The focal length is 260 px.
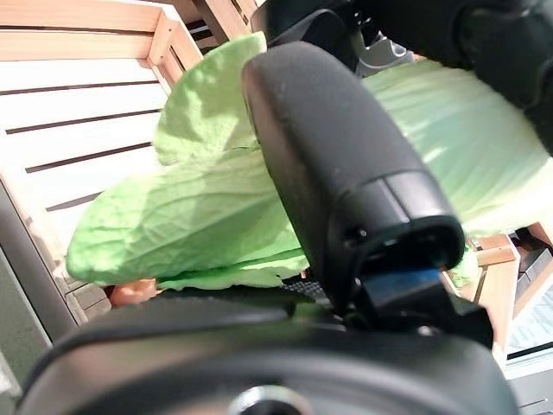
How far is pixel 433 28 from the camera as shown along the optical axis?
103mm

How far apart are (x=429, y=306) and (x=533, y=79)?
83 millimetres

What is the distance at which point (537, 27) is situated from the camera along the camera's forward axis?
0.077m

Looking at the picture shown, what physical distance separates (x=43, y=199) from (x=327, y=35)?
0.473 meters

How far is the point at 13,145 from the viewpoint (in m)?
0.406

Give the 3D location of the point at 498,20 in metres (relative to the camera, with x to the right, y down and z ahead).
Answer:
(0.074, -0.060, 0.084)

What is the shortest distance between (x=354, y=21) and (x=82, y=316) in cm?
36.7

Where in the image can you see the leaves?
(190,216)

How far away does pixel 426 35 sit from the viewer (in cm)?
10.6

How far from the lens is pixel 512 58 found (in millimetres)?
84

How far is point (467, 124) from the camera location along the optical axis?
86 mm

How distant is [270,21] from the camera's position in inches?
5.35

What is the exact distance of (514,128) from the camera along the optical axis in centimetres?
8.7

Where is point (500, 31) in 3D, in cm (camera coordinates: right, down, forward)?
(7.5, -5.7, 8.5)
